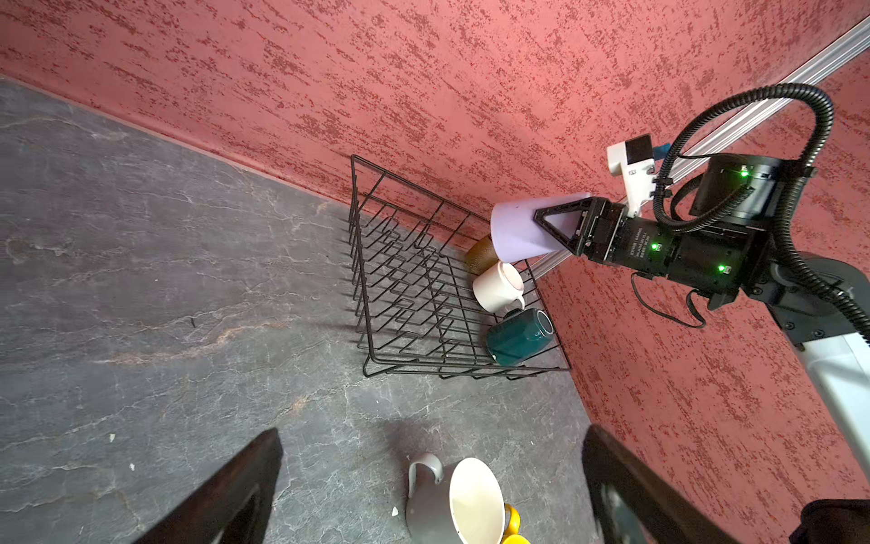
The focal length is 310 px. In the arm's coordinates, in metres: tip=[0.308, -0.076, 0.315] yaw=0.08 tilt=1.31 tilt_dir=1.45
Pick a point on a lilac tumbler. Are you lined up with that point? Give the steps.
Lilac tumbler: pixel (515, 230)
Spot straight below the gripper: below the image
Gap right in the image ≈ 0.205 m
Gap up in the image ≈ 0.316 m
Image right, in the arm's axes = (cos(yaw), sin(yaw)) = (cos(0.08), sin(0.08)) = (0.997, 0.080)
Image up, in the arm's axes = (-sin(yaw), cos(yaw)) = (-0.080, 0.997)
Move = gap right * image right + gap up * image up = 0.205 * (0.997, 0.080) + 0.316 * (-0.080, 0.997) = (0.179, 0.331) m
Target = tip + move = (0.308, -0.076) + (0.179, 0.331) = (0.487, 0.255) m
Distance to move = sqrt(0.179^2 + 0.331^2) = 0.376 m
Lined up (within 0.02 m)? 0.376 >= 0.02, so no
